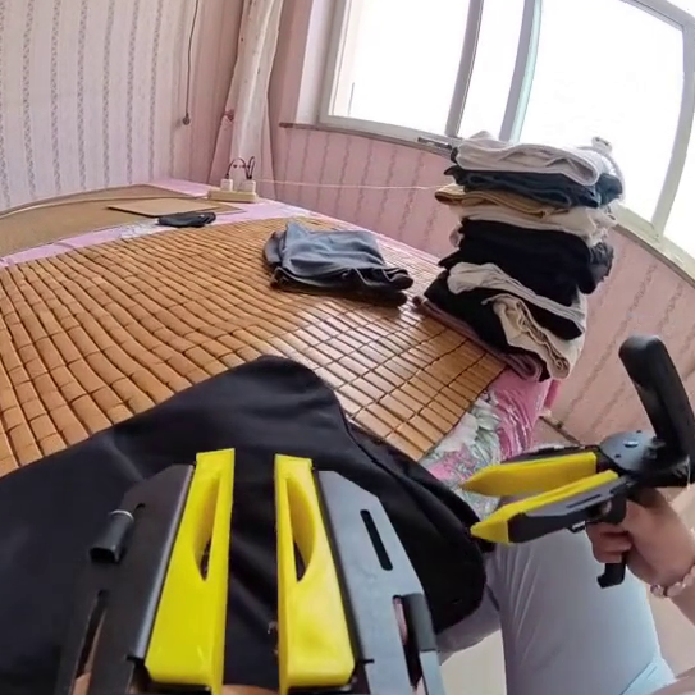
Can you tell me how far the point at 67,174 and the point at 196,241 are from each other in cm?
125.8

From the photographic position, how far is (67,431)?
260 millimetres

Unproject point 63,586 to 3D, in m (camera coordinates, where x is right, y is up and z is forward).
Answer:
(-0.169, -0.136, 0.136)

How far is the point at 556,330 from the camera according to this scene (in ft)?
1.883

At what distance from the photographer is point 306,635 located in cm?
5.4

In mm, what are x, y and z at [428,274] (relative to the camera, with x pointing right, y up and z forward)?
(207, 189, 940)

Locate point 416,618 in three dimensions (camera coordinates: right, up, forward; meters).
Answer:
(0.018, -0.056, 0.063)

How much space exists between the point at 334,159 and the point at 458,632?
2005 millimetres

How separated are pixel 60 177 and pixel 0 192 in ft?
0.992

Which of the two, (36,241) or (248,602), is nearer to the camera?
(248,602)

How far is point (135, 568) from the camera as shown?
58mm

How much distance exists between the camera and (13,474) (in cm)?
17.7

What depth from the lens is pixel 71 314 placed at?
0.439 meters

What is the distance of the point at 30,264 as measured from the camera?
1.924ft

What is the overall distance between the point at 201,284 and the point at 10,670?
0.595 meters

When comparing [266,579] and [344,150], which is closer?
[266,579]

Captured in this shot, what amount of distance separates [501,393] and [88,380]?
54.3 cm

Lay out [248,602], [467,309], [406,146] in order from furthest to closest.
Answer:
[406,146], [467,309], [248,602]

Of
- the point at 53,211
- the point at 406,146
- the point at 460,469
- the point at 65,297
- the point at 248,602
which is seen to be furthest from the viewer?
the point at 406,146

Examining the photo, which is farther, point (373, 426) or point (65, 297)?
point (65, 297)

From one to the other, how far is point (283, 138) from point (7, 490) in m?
2.209

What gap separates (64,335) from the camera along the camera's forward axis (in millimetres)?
391

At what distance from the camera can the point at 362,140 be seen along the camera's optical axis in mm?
1739
